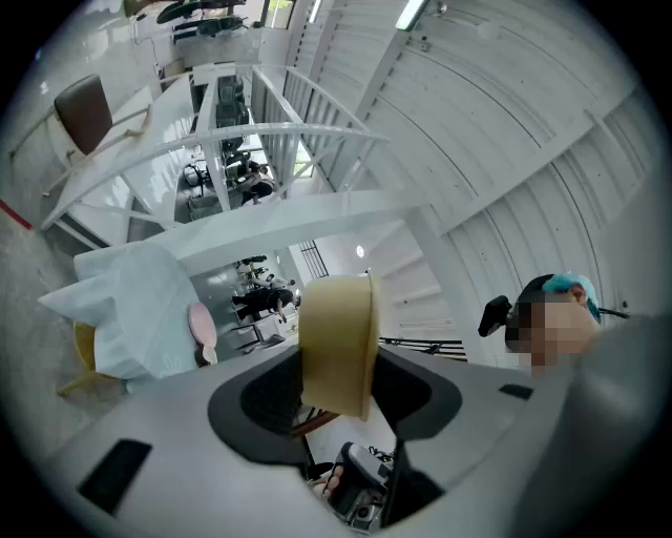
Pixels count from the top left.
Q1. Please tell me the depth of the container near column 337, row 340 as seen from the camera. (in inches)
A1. around 3.7 in

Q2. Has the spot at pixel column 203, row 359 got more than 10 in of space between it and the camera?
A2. yes

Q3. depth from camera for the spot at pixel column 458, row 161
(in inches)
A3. around 42.5 in

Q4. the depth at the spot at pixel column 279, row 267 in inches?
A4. around 236.8 in

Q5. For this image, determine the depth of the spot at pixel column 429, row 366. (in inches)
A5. around 2.6 in

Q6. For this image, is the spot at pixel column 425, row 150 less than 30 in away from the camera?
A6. no

